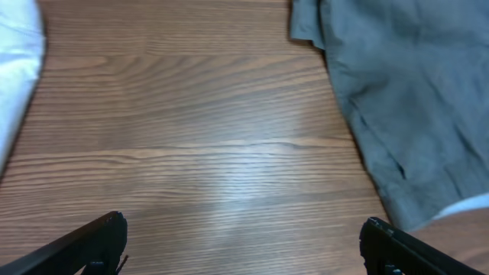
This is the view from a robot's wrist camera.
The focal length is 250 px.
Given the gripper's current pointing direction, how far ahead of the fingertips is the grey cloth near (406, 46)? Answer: 34.0cm.
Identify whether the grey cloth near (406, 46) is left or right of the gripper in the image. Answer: Right.
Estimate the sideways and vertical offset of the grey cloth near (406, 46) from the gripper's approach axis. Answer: Right: 25.3cm, then up: 3.2cm.
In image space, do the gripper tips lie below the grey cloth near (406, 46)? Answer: Yes.
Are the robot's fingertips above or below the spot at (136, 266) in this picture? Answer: Above.
